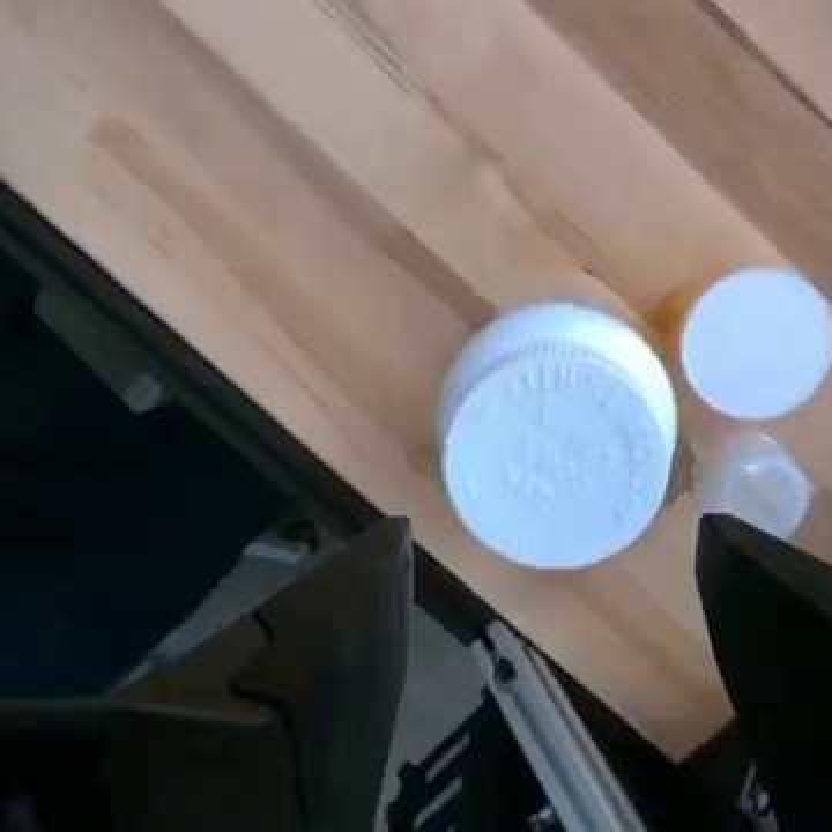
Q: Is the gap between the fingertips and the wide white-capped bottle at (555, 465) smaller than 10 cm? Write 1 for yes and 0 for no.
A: 1
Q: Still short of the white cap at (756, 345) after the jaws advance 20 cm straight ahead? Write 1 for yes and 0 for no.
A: 0
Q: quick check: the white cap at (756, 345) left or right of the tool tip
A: right
